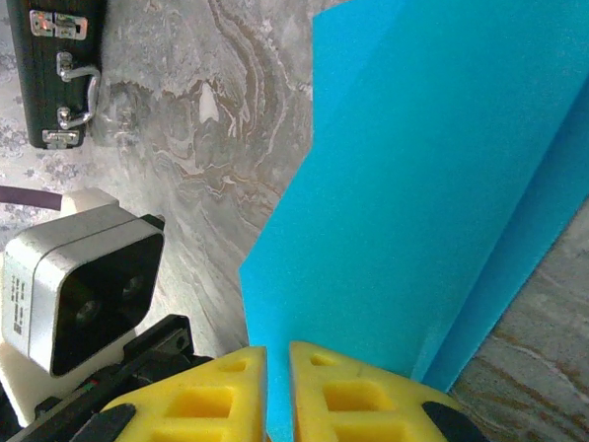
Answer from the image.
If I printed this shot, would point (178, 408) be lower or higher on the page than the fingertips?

Lower.

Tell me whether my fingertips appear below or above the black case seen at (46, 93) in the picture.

Below.

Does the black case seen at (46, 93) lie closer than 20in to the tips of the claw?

Yes.

